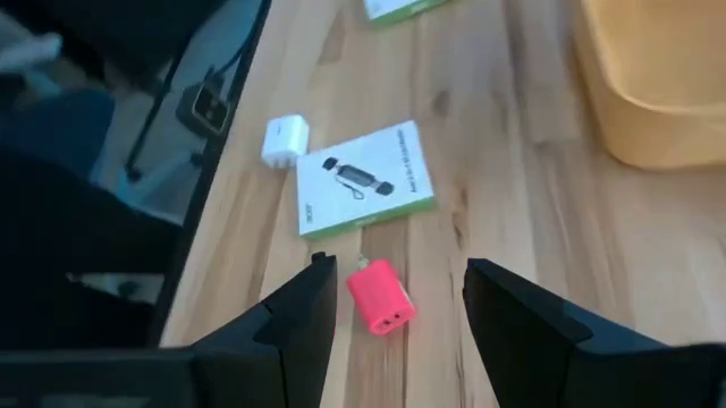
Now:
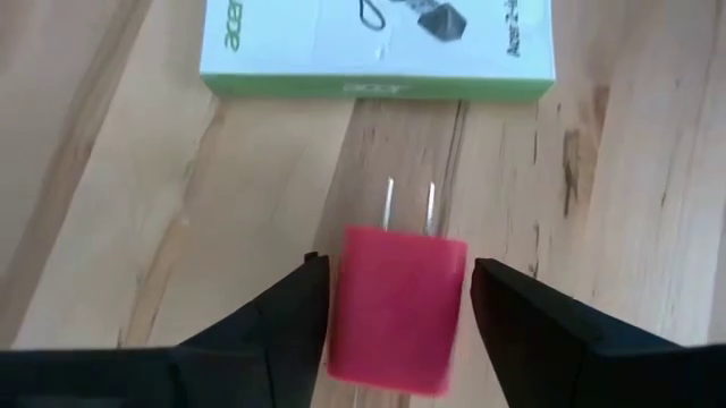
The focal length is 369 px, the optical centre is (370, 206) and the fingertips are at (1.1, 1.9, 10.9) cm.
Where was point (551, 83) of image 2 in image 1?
[434, 196]
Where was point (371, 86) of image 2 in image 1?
[364, 220]
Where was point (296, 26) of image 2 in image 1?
[331, 207]
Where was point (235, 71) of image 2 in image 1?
[313, 230]
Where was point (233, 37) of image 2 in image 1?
[309, 218]
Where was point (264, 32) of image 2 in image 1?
[321, 212]
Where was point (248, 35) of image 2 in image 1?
[315, 215]
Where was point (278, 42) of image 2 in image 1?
[326, 215]
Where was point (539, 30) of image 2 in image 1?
[422, 179]
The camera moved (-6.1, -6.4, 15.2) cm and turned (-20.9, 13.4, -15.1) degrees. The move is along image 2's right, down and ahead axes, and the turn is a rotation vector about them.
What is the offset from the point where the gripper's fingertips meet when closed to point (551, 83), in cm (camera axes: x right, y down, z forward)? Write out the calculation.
Same point in image 1: (434, 196)
Lens distortion: small
Corrected for the turn = (434, 196) rotated by (20.9, -13.4, 15.1) degrees = (368, 63)
Disparity in x = 368 - 551 = -183 px
Pixels from centre = 368 - 370 = -2 px
Depth = (focal length * move right - pixels from centre * move ahead) / disparity = (369 * (-6.1) - (-2) * 15.2) / (-183) = (-2250.9 - (-30.4)) / (-183) = -2220.5 / (-183) = 12.1 cm
Right of the camera = (x - centre x) * depth / focal length = (551 - 370) * 12.1 / 369 = 5.9 cm
Down from the camera = (y - centre y) * depth / focal length = (83 - 206) * 12.1 / 369 = -4.0 cm
Offset = (right, down, depth) - fingertips = (5.9, -4.0, 12.1) - (1.1, 1.9, 10.9) = (4.8, -5.9, 1.2) cm
If I closed now, would that point be between the fingertips? no
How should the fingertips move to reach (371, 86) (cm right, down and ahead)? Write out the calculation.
Same point in image 1: (364, 220)
Lens distortion: small
Corrected for the turn = (364, 220) rotated by (20.9, -13.4, 15.1) degrees = (288, 65)
Disparity in x = 288 - 371 = -83 px
Pixels from centre = 288 - 370 = -82 px
Depth = (focal length * move right - pixels from centre * move ahead) / disparity = (369 * (-6.1) - (-82) * 15.2) / (-83) = (-2250.9 - (-1246.4)) / (-83) = -1004.5 / (-83) = 12.1 cm
Right of the camera = (x - centre x) * depth / focal length = (371 - 370) * 12.1 / 369 = 0.0 cm
Down from the camera = (y - centre y) * depth / focal length = (86 - 206) * 12.1 / 369 = -3.9 cm
Offset = (right, down, depth) - fingertips = (0.0, -3.9, 12.1) - (1.1, 1.9, 10.9) = (-1.1, -5.8, 1.2) cm
If I closed now, would that point be between the fingertips? no
